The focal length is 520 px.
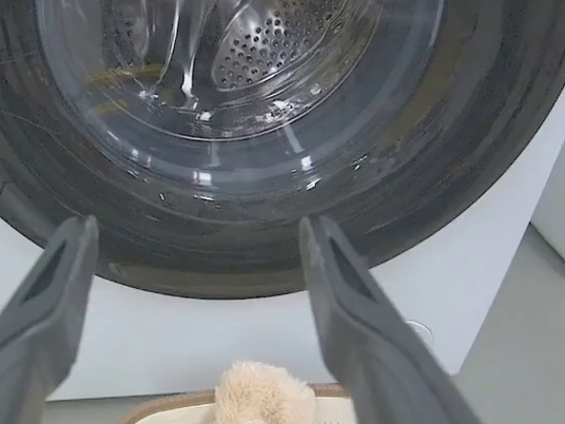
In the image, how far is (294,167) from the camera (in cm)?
48.0

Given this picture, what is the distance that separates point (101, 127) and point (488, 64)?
31.5 centimetres

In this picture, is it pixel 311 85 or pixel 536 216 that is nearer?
pixel 311 85

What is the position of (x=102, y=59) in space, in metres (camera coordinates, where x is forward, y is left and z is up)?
(0.408, 0.151, 0.127)

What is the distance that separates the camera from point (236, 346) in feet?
1.947

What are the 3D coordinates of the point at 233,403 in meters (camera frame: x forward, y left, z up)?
(0.470, 0.047, -0.176)

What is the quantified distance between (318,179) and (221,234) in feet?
0.330

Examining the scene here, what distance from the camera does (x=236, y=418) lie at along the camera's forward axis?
469 millimetres

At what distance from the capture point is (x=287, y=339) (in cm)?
60.1

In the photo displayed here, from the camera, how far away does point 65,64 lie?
39.2cm

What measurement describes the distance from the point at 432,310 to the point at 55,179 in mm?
437

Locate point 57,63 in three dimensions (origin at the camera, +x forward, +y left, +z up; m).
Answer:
(0.386, 0.181, 0.119)

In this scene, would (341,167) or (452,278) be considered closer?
(341,167)

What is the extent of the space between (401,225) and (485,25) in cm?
17.5

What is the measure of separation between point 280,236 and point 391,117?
0.141 m

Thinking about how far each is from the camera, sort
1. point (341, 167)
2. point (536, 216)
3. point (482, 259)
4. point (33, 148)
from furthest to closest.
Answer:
point (536, 216) → point (482, 259) → point (341, 167) → point (33, 148)

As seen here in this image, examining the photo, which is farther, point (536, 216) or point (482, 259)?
point (536, 216)

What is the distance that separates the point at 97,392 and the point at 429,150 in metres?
0.469

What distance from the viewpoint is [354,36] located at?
1.493 feet

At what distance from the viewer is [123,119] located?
0.439 metres

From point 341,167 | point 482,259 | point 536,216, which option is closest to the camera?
point 341,167

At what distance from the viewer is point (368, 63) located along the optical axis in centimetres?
46.5

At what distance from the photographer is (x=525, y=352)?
785mm
